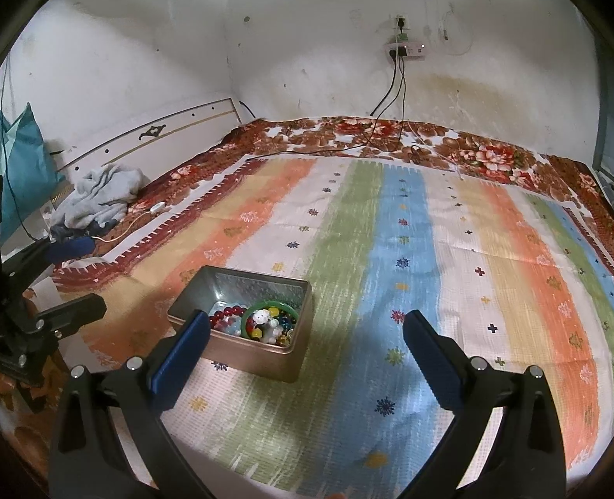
In the comparison between the spot at (485,295) and the spot at (347,217), the closer to the camera is the spot at (485,295).
The scene depth at the floral bedspread at (483,151) is 71.8 cm.
Comparing the spot at (408,201) and the tin at (254,357), the more distant object is the spot at (408,201).
In terms of distance to the camera, between the spot at (171,416) and the spot at (356,121) the larger belongs to the spot at (356,121).
